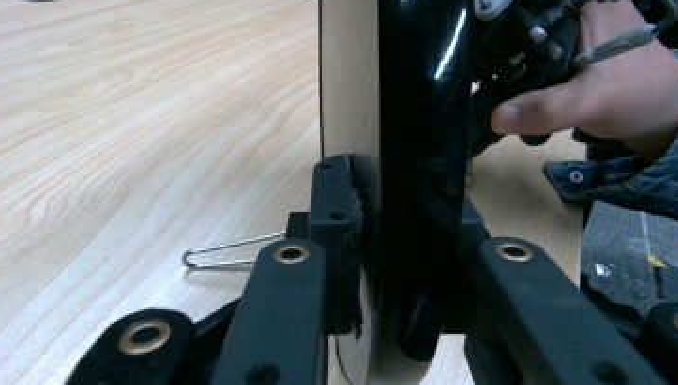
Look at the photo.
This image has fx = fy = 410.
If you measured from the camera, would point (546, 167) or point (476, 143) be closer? Point (476, 143).
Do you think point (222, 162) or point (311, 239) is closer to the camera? Point (311, 239).
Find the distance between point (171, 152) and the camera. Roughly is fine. 27 cm.
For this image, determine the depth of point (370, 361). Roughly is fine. 8 cm.
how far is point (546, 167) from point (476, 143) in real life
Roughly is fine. 14 cm.
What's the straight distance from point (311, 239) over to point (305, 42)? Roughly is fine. 38 cm.
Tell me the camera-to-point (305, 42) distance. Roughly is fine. 43 cm.
